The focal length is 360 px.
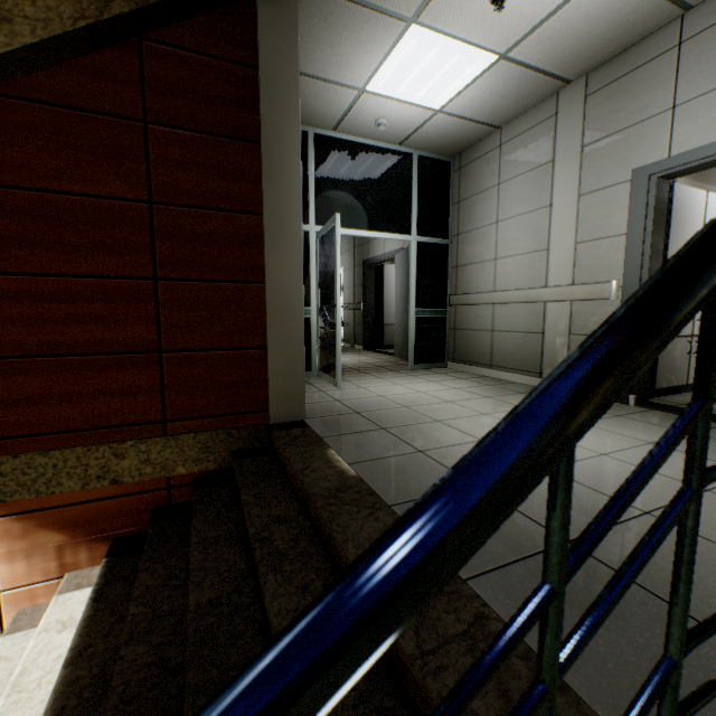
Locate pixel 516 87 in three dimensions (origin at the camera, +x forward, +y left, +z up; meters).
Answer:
(3.86, -1.71, 2.91)

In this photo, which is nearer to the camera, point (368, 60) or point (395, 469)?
point (395, 469)

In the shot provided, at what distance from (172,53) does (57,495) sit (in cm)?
300

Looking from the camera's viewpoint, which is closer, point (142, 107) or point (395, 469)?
point (395, 469)

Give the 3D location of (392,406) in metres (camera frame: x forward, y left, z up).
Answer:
(3.38, -0.32, -0.46)

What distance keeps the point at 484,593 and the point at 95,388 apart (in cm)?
254

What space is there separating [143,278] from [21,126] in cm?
102

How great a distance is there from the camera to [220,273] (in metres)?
2.61

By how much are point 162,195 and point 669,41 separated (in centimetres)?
430

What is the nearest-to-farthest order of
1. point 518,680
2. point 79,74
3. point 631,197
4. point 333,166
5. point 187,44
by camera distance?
point 518,680, point 79,74, point 187,44, point 631,197, point 333,166

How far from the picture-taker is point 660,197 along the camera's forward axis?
3.21 m

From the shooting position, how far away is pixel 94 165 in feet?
7.39

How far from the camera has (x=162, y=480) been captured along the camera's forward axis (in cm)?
260

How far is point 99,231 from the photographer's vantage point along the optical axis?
7.54 feet

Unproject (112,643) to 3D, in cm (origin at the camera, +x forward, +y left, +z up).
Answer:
(171, 117, -136)

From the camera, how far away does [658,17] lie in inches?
116

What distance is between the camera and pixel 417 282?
558cm

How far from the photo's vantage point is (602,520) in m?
0.41

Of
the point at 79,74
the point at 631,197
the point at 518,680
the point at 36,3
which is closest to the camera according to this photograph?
the point at 518,680

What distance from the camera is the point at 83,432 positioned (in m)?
2.38

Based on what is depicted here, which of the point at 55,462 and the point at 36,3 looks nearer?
the point at 36,3

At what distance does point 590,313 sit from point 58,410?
15.3ft

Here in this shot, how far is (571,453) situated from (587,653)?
928 mm
